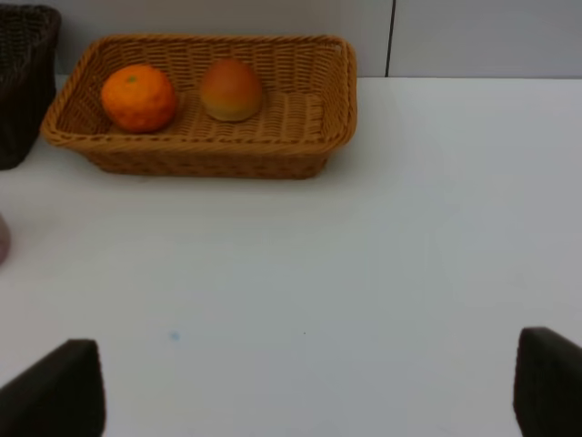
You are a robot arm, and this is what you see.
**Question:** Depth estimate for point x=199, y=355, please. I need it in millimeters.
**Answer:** 423 mm

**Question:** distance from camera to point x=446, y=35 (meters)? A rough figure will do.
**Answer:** 0.63 m

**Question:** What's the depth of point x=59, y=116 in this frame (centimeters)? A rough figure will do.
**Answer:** 52 cm

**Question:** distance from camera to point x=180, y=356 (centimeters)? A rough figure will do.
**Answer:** 42 cm

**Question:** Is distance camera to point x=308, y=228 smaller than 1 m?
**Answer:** Yes

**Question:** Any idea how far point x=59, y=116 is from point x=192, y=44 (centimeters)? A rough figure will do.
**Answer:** 18 cm

